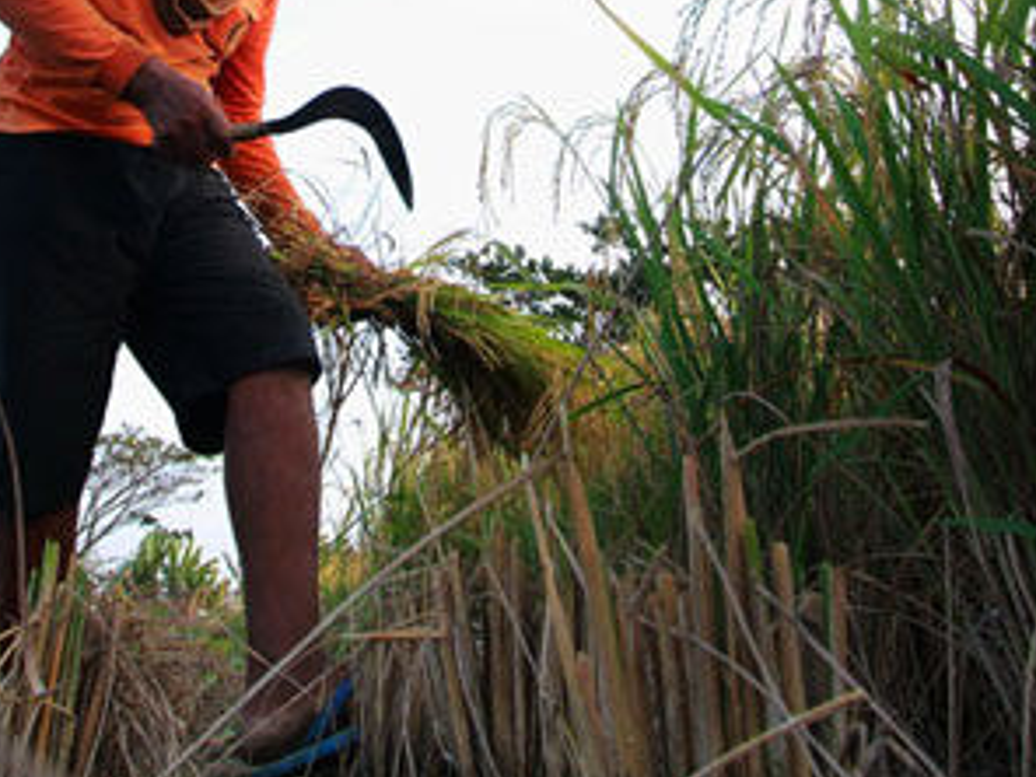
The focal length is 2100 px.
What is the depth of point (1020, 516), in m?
2.039
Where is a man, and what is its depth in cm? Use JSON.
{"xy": [148, 197], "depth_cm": 318.3}
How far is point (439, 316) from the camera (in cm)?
386.3
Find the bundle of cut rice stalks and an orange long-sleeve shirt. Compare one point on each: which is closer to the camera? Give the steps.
Bundle of cut rice stalks: at (453, 337), depth: about 389.8 cm
Orange long-sleeve shirt: at (117, 12), depth: about 327.8 cm
Compare the depths: 327.8 < 389.8
Closer to the camera: orange long-sleeve shirt
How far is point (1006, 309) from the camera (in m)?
2.117
